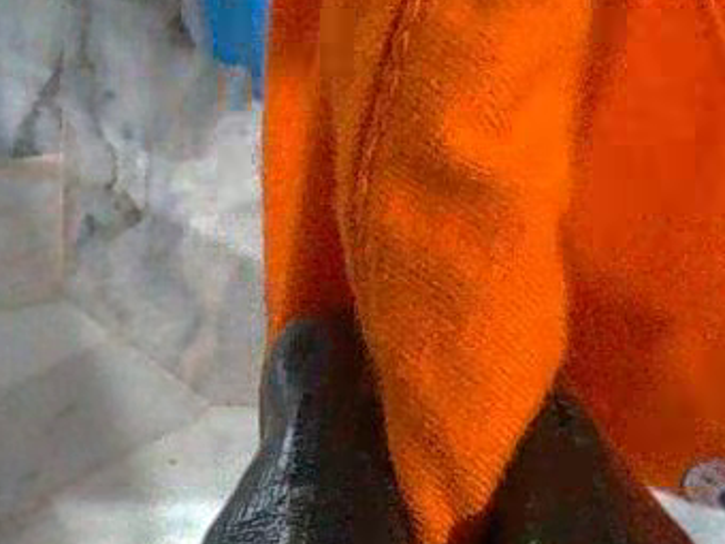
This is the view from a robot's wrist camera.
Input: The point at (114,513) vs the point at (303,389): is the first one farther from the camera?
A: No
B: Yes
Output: B
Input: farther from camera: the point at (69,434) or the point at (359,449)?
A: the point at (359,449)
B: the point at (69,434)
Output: B
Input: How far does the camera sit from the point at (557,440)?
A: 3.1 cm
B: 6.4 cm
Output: B
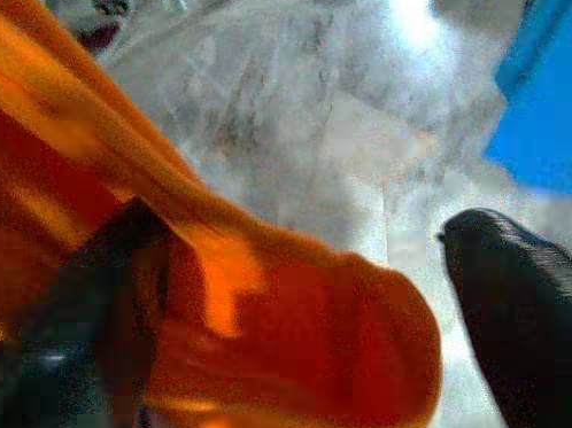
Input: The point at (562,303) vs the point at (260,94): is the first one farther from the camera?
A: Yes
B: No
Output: B
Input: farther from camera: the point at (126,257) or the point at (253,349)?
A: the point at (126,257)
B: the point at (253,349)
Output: B
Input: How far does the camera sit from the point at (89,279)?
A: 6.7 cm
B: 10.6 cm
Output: A
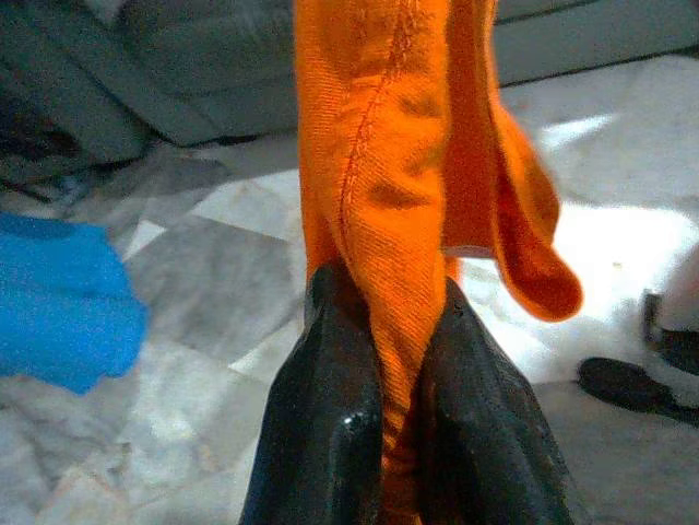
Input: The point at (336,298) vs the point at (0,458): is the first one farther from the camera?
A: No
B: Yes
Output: A
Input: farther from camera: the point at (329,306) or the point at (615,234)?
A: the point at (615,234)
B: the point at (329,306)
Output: A
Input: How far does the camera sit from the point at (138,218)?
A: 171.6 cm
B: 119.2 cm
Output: B
